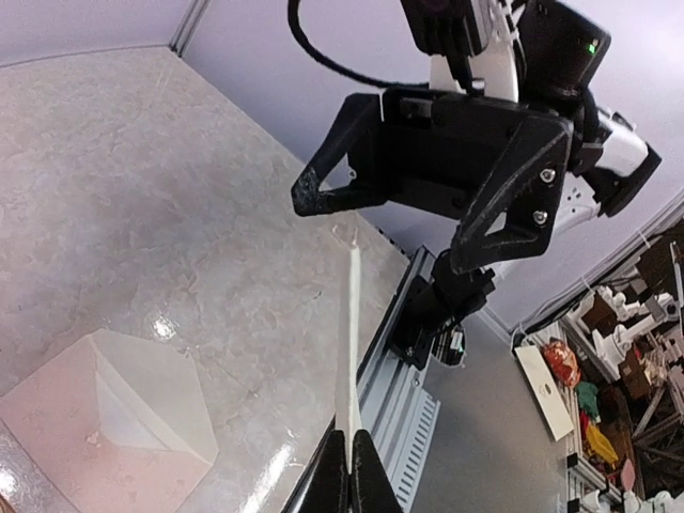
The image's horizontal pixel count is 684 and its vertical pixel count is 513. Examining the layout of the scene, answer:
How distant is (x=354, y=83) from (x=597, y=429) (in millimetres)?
3132

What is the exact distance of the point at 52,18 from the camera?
0.41 m

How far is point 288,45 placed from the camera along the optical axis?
676mm

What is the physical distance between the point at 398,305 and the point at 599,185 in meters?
0.35

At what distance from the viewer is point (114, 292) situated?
32.4 centimetres

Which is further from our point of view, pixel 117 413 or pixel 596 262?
pixel 596 262

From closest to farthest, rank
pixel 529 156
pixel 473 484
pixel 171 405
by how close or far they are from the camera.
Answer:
pixel 529 156 → pixel 171 405 → pixel 473 484

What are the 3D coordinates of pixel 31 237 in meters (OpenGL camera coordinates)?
(-0.313, 0.019, -0.289)

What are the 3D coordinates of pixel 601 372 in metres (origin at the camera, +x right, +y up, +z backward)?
(0.901, -0.402, -1.065)

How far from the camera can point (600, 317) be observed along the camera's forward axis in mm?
1111

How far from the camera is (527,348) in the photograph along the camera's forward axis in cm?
75.6

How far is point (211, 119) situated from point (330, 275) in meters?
0.35

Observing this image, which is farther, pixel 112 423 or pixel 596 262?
pixel 596 262

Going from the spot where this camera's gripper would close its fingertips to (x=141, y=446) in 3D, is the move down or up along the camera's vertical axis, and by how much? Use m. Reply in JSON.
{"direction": "down", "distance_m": 0.104}

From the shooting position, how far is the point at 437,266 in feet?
1.77

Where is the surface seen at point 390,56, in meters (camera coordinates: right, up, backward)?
(0.087, 0.368, -0.622)

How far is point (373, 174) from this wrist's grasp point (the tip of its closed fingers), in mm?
147

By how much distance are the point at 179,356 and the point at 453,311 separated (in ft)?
1.23

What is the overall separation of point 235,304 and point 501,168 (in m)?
0.34

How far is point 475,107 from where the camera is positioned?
0.17 meters

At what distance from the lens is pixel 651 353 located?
2520mm

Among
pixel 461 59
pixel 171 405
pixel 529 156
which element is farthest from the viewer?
pixel 171 405

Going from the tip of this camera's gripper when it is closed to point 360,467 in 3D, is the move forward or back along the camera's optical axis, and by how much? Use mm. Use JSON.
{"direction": "back", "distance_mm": 21}

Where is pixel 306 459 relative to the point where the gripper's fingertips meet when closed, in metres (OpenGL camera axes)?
(-0.038, -0.149, -0.243)

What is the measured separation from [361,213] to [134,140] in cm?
45.8

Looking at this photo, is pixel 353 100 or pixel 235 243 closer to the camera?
pixel 353 100

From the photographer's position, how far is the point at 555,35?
182 millimetres
